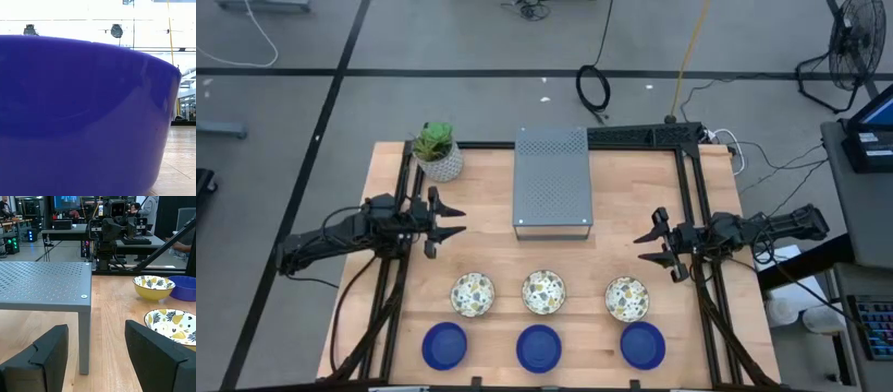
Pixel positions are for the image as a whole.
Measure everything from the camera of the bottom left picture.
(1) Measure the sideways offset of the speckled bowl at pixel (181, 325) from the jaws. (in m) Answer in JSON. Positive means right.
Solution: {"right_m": 0.212}
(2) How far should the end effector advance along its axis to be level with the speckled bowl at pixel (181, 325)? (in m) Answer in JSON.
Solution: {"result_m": 0.241}
